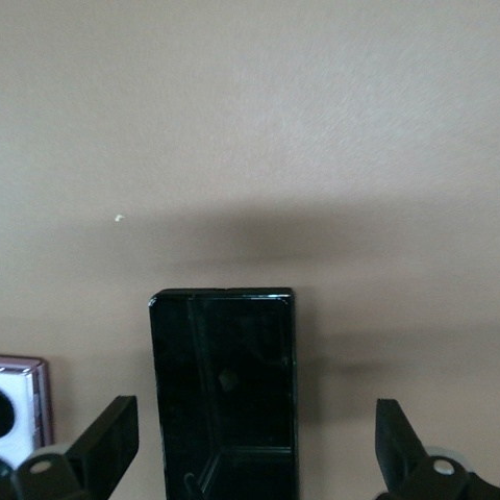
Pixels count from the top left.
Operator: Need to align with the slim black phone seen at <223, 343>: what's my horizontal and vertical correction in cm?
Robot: 1.8 to the left, then 1.8 up
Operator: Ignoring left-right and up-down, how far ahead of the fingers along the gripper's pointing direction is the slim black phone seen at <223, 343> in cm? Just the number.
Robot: 2.9
